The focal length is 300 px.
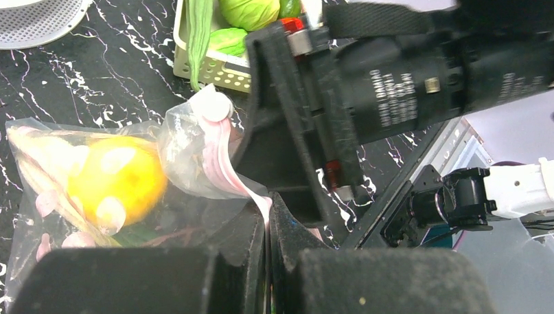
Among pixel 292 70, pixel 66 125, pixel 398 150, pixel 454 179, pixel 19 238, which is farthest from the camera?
pixel 398 150

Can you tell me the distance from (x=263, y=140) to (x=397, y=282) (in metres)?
0.12

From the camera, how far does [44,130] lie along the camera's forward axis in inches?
12.67

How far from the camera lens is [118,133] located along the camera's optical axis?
0.36 m

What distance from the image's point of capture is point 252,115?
0.464 feet

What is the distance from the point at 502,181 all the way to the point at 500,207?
0.114 feet

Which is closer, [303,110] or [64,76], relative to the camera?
[303,110]

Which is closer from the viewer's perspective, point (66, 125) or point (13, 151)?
point (13, 151)

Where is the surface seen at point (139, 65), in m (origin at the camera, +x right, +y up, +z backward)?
(-0.186, 0.124, -0.399)

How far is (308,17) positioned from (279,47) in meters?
0.03

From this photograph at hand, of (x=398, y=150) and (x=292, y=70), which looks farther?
(x=398, y=150)

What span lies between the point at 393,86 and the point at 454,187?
1.234 ft

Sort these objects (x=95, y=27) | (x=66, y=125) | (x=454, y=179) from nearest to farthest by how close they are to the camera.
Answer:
(x=66, y=125)
(x=95, y=27)
(x=454, y=179)

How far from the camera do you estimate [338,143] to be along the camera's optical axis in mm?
143

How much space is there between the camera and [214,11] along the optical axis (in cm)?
46.8

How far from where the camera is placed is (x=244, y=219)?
0.335ft

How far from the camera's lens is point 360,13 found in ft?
0.44

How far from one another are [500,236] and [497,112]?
0.862 ft

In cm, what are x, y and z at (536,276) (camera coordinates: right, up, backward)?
(55.8, -25.7, -63.7)

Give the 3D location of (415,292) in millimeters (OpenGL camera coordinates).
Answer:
(14, -14, -30)

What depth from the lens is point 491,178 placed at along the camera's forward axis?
0.41m

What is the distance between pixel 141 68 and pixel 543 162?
53.2 centimetres

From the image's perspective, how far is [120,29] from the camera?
402mm
